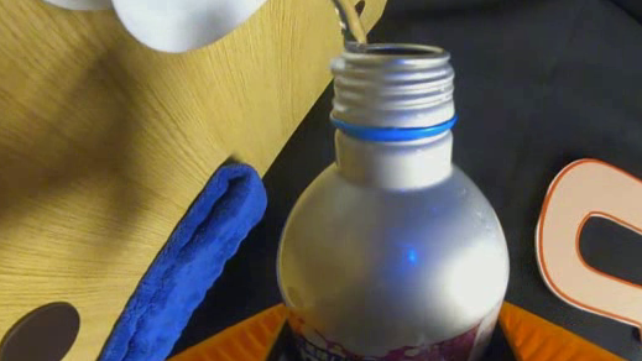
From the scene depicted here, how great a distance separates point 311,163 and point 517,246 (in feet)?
0.980

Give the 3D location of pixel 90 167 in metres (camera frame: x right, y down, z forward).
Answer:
(-0.125, -0.003, 0.188)

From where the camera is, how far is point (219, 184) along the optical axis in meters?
0.363

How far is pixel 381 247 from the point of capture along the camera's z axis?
0.087 metres

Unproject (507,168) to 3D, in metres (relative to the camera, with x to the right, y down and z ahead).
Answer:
(0.257, -0.014, 0.505)

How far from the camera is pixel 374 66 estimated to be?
79mm

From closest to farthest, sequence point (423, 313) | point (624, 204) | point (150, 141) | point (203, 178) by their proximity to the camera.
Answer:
point (423, 313) < point (150, 141) < point (203, 178) < point (624, 204)

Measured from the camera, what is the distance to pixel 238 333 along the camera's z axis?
4.83 inches

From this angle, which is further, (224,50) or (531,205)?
(531,205)

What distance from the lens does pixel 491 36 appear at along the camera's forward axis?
1.905 ft

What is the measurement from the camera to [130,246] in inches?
10.63

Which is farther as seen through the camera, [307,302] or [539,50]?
[539,50]

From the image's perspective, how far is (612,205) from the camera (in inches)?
18.46

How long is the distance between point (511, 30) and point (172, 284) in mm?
654

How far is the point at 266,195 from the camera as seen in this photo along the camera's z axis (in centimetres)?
51.1

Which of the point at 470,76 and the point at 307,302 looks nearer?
the point at 307,302

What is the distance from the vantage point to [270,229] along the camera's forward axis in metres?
0.498

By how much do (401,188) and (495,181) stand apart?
463 mm

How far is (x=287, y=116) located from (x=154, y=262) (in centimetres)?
27.2

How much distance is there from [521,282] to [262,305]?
31.9 centimetres

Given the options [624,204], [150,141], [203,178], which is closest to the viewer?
[150,141]

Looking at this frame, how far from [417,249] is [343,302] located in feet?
0.075

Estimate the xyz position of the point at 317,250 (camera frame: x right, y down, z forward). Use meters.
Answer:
(-0.001, 0.019, 0.094)
